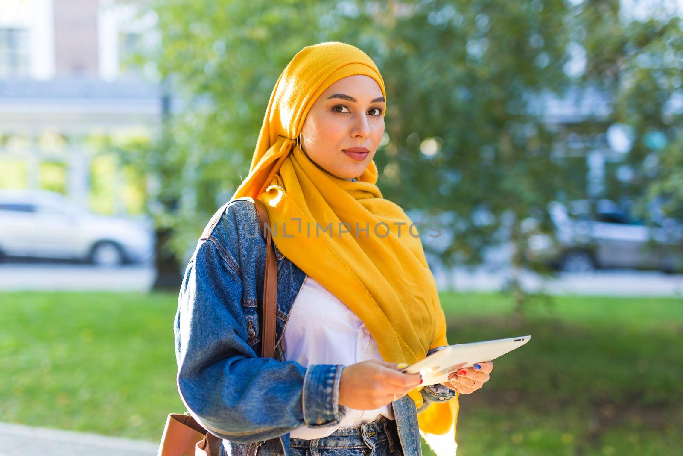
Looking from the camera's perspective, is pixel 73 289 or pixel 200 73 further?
pixel 73 289

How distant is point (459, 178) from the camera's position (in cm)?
546

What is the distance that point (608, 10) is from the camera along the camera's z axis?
5051mm

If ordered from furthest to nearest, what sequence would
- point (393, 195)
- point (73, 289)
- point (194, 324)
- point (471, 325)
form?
1. point (73, 289)
2. point (471, 325)
3. point (393, 195)
4. point (194, 324)

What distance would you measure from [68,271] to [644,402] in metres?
13.3

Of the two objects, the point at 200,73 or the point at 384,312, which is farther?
the point at 200,73

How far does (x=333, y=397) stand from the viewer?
1321mm

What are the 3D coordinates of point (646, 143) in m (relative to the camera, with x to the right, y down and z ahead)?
(2.59, -0.72, 5.22)

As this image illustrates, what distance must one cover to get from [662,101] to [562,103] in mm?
1105

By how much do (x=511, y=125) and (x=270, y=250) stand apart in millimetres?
4566

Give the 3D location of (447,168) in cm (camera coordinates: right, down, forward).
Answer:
(94, -53, 547)

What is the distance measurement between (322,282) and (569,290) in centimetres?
1123

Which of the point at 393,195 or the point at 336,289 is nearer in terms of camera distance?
the point at 336,289

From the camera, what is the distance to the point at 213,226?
4.98 ft

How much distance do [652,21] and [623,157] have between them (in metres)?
1.39

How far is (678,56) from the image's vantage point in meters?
4.23

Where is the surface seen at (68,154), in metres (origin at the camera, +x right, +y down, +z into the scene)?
(-8.64, -2.31, 19.42)

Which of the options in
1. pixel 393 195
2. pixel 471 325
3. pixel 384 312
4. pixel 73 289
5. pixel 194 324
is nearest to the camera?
pixel 194 324

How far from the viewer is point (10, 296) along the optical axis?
10.5 metres

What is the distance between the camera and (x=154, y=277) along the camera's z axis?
11281 millimetres

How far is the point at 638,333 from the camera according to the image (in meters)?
8.41

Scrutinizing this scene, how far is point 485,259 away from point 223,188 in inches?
104

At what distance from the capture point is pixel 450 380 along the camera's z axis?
168 centimetres
